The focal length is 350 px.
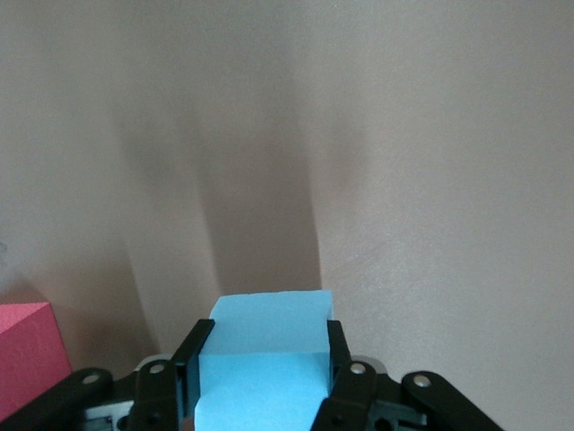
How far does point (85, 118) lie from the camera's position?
21.1 cm

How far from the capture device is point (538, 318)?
0.707 ft

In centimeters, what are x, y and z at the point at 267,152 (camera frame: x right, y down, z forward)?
(-1.3, -4.0, 20.5)

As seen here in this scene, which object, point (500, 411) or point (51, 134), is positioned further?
point (500, 411)

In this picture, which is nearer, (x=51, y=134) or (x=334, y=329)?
(x=334, y=329)

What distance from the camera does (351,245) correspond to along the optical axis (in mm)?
216

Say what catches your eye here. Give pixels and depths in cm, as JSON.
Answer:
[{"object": "light-blue foam cube", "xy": [265, 355], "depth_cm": 12.7}]

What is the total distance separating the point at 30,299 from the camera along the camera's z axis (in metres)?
0.252

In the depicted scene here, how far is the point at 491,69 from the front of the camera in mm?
181

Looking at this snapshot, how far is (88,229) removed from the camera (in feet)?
0.759

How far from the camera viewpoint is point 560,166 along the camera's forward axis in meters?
0.190

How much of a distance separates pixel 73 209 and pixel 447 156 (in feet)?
0.776

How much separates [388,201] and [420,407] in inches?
4.95

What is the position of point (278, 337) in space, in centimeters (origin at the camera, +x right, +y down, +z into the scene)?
(-0.4, 4.6, 13.7)

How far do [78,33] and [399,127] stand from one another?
0.191m

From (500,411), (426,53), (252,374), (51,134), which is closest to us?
(252,374)

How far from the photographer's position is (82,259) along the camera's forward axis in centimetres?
23.8

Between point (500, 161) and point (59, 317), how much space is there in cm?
31.2
